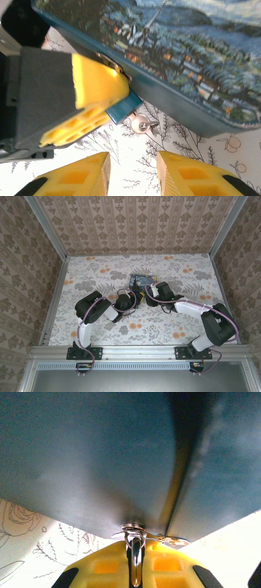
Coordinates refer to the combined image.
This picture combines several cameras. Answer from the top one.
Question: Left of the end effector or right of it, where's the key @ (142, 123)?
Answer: right

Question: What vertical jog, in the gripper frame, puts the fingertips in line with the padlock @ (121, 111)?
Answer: up 0.7 inches

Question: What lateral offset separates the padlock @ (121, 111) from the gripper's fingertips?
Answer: left 0.3 inches

